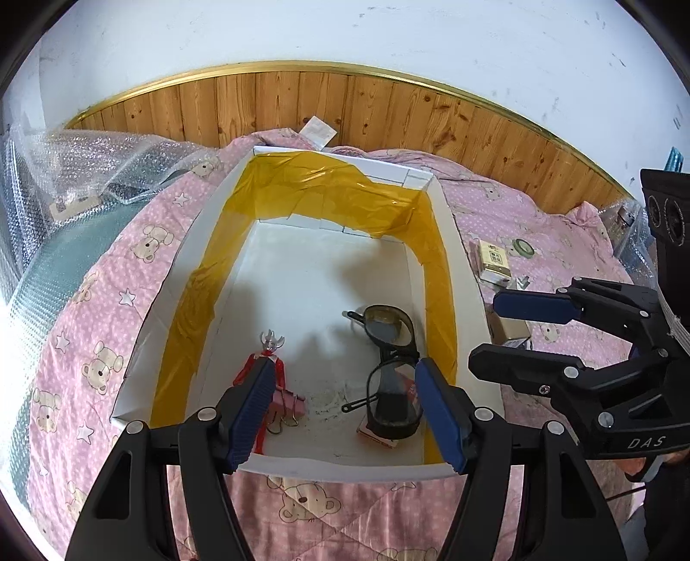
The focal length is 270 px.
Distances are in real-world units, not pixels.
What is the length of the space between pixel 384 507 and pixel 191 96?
742 millimetres

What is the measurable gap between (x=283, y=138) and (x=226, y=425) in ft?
1.72

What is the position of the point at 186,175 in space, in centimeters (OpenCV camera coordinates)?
(-27.3, -20.2, 36.5)

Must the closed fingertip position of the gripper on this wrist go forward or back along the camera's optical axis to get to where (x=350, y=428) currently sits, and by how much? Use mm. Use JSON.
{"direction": "forward", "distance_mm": 88}

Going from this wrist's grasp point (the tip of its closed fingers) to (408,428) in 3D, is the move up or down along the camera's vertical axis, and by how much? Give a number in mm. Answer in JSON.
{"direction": "down", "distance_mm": 79}

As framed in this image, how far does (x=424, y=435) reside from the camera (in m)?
0.21

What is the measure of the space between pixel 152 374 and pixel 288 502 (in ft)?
0.50

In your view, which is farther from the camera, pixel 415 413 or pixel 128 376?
pixel 415 413

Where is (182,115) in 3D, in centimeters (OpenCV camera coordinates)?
(-36.7, -40.0, 41.2)

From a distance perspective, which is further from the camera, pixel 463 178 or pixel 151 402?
pixel 463 178

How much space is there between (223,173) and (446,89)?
46.5cm

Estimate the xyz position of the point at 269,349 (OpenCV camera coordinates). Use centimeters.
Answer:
(-7.5, 5.7, 25.2)

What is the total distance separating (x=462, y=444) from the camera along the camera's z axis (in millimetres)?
65

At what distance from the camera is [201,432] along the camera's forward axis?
6.4 cm

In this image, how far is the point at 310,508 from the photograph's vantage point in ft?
0.55

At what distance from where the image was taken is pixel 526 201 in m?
0.53

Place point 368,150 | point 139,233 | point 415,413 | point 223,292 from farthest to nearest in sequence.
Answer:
1. point 368,150
2. point 139,233
3. point 223,292
4. point 415,413

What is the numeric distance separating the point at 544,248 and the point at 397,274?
0.40 meters

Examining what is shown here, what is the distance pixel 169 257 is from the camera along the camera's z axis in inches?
11.53

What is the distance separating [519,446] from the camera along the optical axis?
5.9cm

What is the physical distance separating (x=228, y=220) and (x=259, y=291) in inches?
3.49

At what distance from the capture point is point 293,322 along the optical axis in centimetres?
27.6

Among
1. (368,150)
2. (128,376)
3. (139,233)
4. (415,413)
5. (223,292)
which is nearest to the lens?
(128,376)

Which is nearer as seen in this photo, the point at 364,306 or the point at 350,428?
the point at 350,428

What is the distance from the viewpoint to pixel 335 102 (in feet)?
1.42

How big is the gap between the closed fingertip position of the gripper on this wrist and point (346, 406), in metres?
0.12

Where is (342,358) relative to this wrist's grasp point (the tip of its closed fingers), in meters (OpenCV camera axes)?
(-0.002, 0.031, 0.130)
